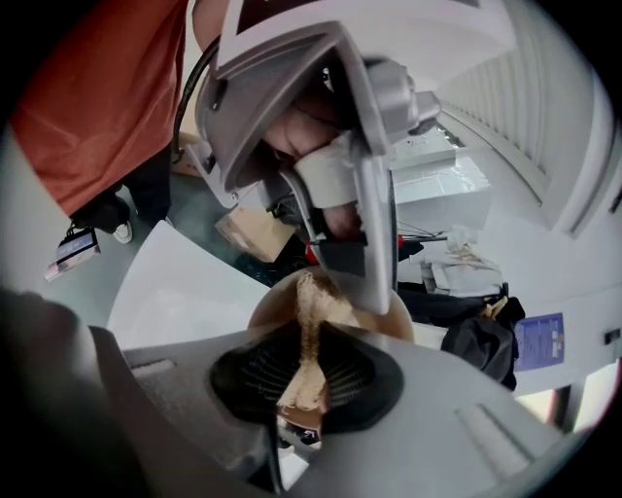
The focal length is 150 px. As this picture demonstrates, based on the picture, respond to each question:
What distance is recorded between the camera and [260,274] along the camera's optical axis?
1.202m

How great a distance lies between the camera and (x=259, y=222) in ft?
2.892

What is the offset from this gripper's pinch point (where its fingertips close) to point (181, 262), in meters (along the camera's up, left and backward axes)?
(0.027, 0.236, -0.109)

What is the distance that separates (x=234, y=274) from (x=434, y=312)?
669 mm

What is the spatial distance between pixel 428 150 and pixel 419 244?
0.827m

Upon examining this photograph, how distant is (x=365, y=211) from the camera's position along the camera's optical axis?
69 millimetres

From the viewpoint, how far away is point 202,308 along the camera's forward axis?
9.76 inches

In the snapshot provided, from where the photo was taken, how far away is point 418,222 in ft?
3.070

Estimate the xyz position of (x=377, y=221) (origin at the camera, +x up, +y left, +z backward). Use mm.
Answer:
(14, -33, -70)

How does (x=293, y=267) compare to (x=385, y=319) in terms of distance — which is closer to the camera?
(x=385, y=319)

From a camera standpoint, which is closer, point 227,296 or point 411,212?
point 227,296

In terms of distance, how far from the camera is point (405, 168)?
1027 millimetres

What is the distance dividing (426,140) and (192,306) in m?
1.797

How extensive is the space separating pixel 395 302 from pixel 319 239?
0.087m

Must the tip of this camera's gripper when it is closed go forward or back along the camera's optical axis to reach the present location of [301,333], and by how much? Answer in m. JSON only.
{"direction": "back", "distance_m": 0.026}

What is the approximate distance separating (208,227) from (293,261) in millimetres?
690

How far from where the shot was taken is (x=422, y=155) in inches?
34.63

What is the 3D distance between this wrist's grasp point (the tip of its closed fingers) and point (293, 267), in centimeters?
97.0

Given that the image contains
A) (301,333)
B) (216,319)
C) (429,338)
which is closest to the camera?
(301,333)

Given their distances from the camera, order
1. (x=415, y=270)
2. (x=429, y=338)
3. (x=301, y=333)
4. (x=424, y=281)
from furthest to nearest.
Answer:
1. (x=415, y=270)
2. (x=424, y=281)
3. (x=429, y=338)
4. (x=301, y=333)

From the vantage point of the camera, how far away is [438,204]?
762mm

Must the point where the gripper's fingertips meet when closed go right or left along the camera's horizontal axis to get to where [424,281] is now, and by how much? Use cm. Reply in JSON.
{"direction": "right", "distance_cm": 56.6}

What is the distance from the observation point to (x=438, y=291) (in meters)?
0.490

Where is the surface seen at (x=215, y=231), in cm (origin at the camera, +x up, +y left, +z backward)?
(12.0, 72.1, -96.3)

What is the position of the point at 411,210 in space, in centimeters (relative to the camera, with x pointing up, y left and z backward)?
(26.1, -68.9, -88.6)

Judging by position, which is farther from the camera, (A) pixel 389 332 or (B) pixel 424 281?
(B) pixel 424 281

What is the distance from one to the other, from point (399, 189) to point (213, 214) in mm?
1394
